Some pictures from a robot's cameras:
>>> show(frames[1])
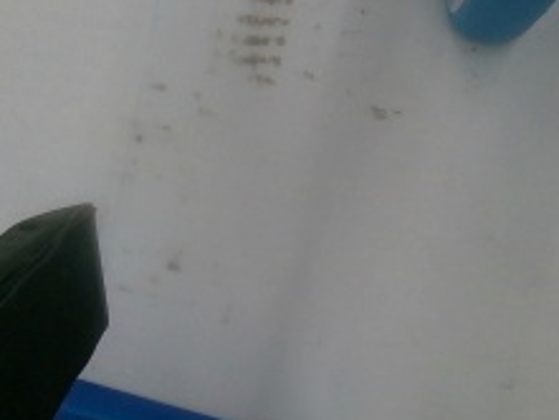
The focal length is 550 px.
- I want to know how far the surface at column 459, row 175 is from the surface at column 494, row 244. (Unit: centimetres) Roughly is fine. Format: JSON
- {"result_cm": 4}
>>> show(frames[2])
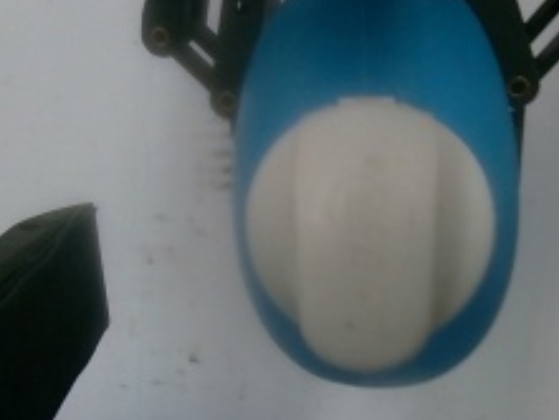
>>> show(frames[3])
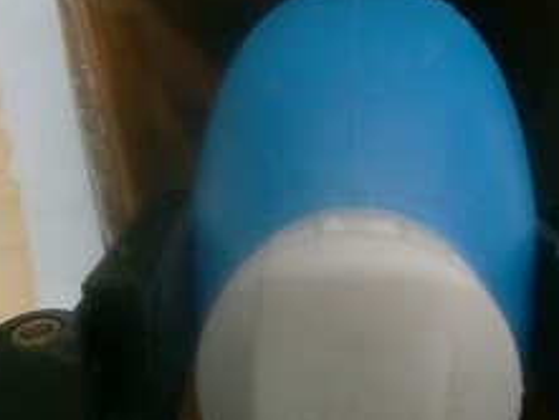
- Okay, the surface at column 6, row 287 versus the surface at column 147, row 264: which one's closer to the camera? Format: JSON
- {"result": "surface at column 147, row 264"}
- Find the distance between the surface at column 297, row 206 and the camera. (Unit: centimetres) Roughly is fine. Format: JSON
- {"result_cm": 7}
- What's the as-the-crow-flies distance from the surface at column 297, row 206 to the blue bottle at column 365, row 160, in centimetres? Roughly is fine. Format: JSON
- {"result_cm": 1}
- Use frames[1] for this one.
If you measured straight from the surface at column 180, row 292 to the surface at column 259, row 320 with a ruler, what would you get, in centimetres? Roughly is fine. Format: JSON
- {"result_cm": 5}
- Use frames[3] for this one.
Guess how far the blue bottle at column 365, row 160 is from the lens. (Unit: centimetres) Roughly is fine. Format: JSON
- {"result_cm": 7}
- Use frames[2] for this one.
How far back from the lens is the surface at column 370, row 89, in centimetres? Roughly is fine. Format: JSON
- {"result_cm": 8}
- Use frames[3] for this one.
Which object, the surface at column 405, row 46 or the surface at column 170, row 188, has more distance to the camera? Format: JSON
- {"result": "surface at column 170, row 188"}
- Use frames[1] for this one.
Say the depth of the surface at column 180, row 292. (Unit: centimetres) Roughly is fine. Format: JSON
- {"result_cm": 32}
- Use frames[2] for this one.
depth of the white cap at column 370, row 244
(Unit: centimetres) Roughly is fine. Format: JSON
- {"result_cm": 8}
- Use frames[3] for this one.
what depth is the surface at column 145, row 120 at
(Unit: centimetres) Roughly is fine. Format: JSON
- {"result_cm": 12}
